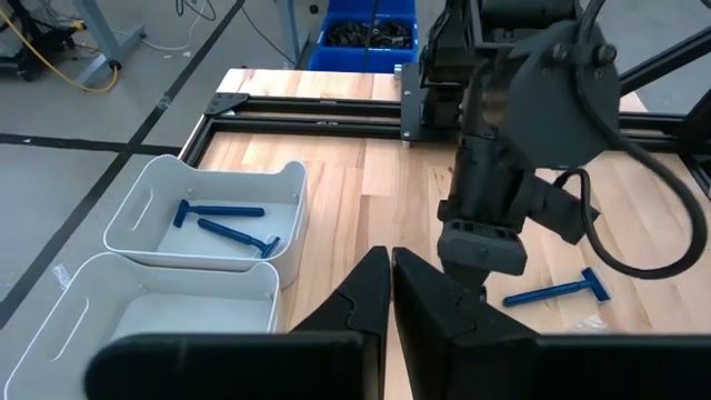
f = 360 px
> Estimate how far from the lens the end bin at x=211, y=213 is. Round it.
Approximately 47 cm
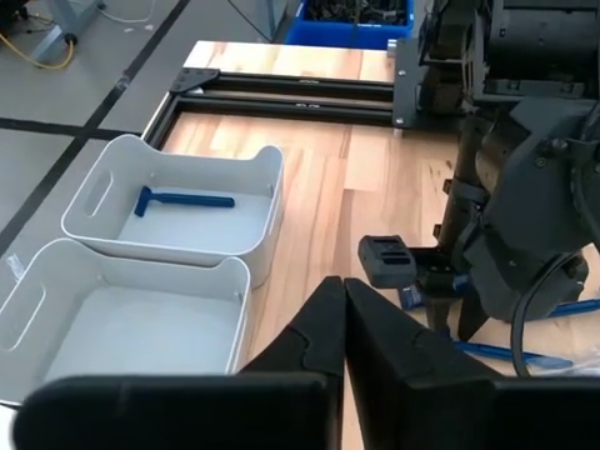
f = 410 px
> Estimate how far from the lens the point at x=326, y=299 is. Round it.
Approximately 9 cm
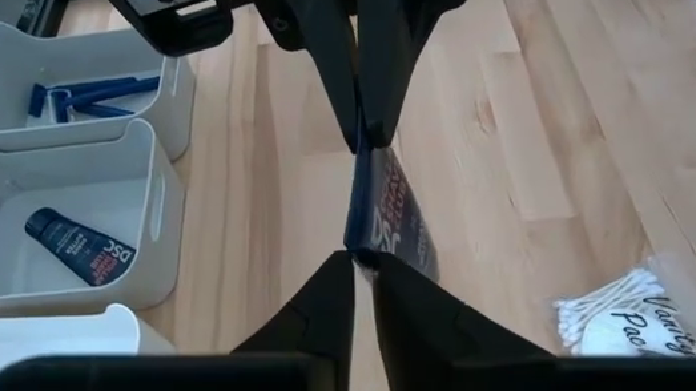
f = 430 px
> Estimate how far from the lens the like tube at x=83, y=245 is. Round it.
Approximately 35 cm
